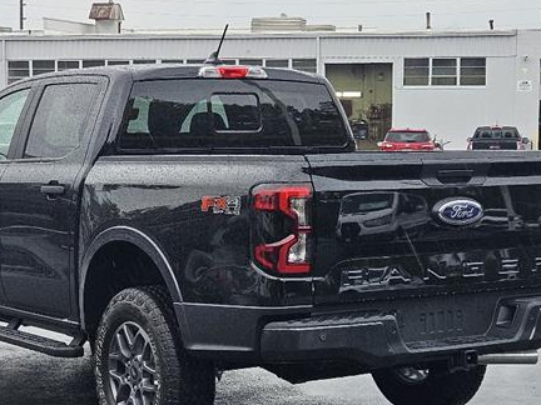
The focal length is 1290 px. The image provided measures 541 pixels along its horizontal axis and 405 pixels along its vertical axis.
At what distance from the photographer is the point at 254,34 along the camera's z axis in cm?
5524

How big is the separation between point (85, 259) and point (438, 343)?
6.22ft

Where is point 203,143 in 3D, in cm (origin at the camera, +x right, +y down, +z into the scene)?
(-37, -33, 715)

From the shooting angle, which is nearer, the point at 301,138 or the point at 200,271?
the point at 200,271

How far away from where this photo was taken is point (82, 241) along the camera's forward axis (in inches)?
263

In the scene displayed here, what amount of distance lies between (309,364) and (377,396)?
195 centimetres

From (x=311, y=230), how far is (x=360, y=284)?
35cm

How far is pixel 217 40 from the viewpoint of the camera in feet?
183

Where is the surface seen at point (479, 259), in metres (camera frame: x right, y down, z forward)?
(0.97, 0.26, 6.01)

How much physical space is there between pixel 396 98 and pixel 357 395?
157ft

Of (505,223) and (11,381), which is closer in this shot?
(505,223)

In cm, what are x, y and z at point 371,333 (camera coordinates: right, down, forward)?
(44, 57, 563)

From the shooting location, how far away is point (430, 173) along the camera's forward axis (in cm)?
589

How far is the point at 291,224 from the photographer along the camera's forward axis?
18.1ft

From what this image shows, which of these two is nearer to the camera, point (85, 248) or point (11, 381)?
point (85, 248)

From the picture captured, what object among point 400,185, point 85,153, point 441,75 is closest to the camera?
point 400,185

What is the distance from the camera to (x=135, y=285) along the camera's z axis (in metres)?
6.62

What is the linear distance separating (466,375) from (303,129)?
5.75 ft

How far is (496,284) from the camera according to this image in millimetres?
6076

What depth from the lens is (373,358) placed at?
18.5 feet

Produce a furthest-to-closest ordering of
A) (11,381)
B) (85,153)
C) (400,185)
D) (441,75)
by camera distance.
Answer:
(441,75), (11,381), (85,153), (400,185)

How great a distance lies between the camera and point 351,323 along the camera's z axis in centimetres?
560

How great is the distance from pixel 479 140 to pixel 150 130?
113 ft
